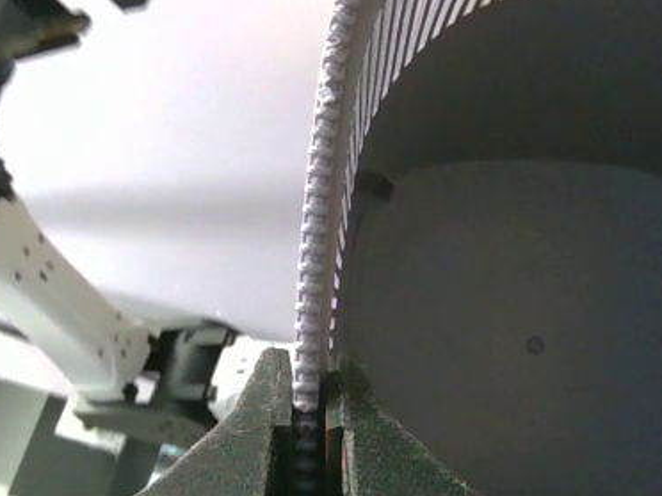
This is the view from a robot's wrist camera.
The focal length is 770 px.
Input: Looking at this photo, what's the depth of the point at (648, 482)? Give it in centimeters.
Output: It's 28.5 cm away.
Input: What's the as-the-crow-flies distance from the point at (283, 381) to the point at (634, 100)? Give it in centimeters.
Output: It's about 18.7 cm.
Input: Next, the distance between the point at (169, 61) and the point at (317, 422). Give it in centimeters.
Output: Close to 71.9 cm.
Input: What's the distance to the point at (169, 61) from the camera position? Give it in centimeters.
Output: Roughly 77.5 cm from the viewpoint.
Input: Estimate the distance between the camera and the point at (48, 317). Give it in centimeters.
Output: The camera is 55.2 cm from the point at (48, 317).
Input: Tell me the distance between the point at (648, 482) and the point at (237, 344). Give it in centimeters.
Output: About 37.9 cm.
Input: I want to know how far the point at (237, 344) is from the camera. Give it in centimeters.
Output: That's 61.0 cm.
